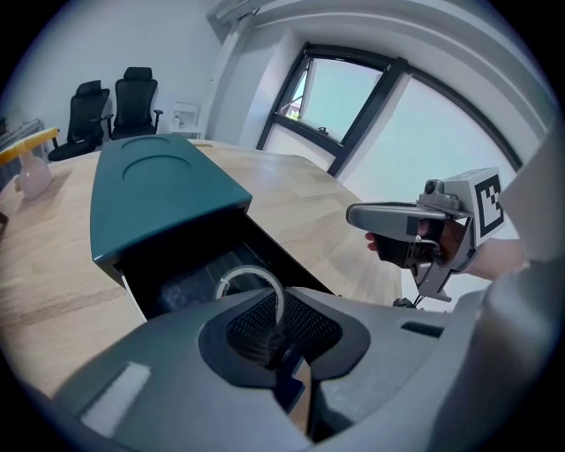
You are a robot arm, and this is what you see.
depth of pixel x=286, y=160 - 59 centimeters.
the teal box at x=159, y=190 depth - 10 centimeters.
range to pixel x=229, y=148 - 42 centimeters.
